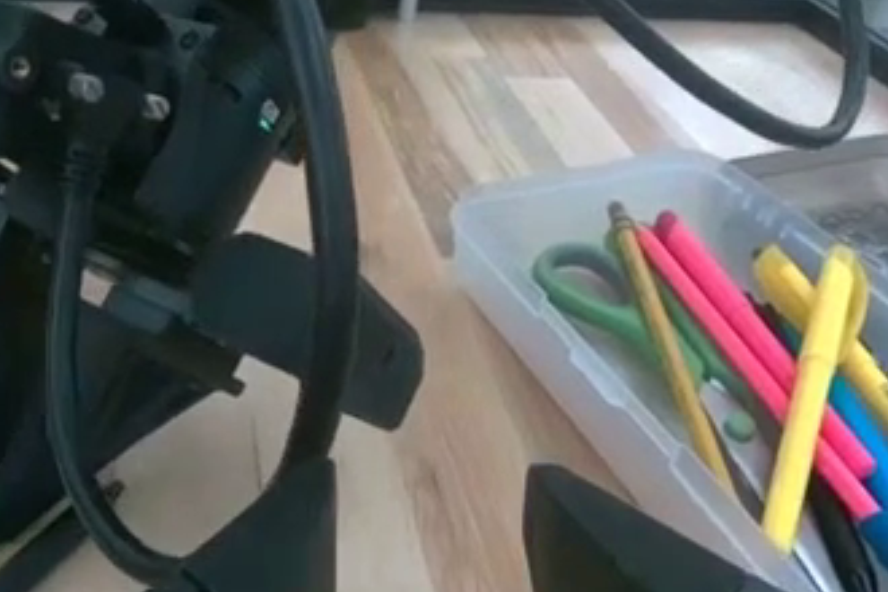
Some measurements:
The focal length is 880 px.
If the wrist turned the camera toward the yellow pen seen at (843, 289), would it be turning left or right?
right
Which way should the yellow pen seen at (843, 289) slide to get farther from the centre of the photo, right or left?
right
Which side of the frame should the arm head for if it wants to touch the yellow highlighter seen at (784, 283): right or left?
right
